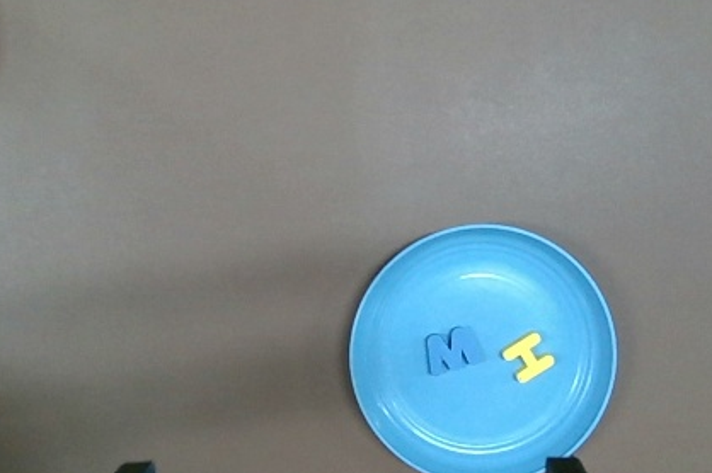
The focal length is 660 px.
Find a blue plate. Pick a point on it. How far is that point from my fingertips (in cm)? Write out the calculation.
Where the fingertips would meet: at (353, 468), depth ≈ 16.4 cm
Blue plate: at (482, 349), depth ≈ 50.5 cm
Ahead = object depth − fingertip depth = 50.5 − 16.4 = 34.1 cm
Right of the fingertips ≈ 7.6 cm
Down from the fingertips ≈ 3.3 cm
Straight-line distance = √(ahead² + right² + down²) = √(34.1² + 7.6² + 3.3²) = 35.1 cm
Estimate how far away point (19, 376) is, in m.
0.520
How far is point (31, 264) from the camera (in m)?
0.514
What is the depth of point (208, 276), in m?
0.512
